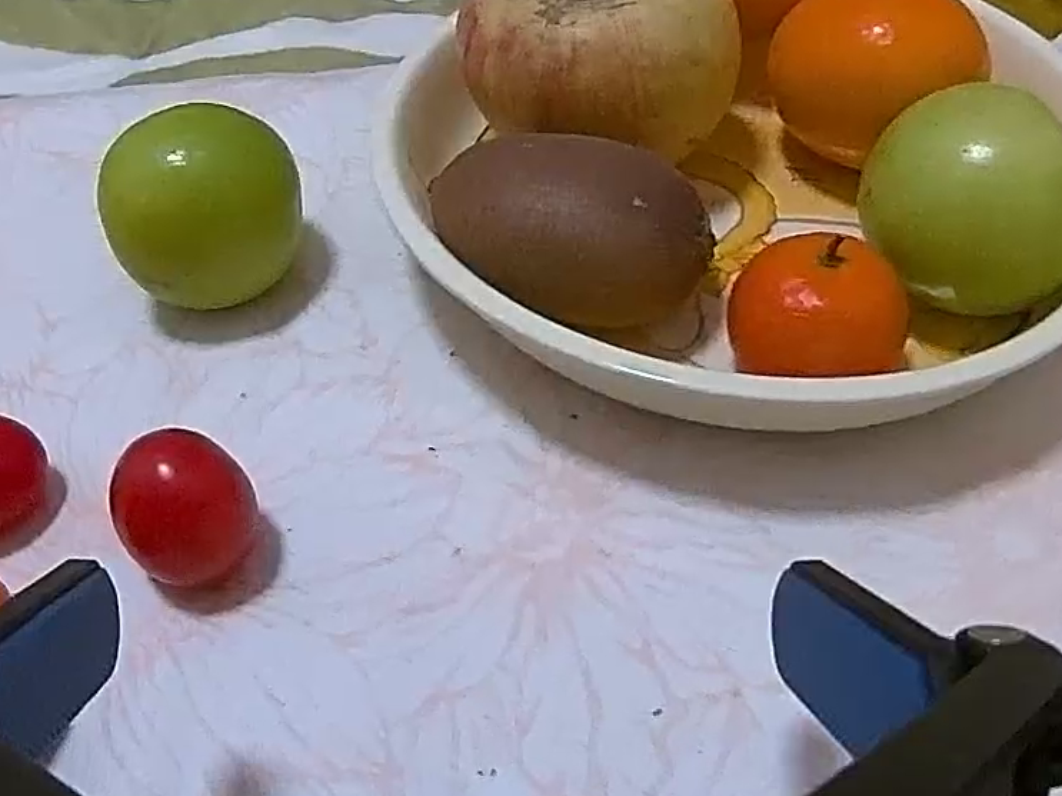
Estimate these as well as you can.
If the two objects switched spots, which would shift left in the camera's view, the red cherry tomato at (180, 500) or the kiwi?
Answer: the kiwi
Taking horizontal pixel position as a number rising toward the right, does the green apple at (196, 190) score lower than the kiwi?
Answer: yes
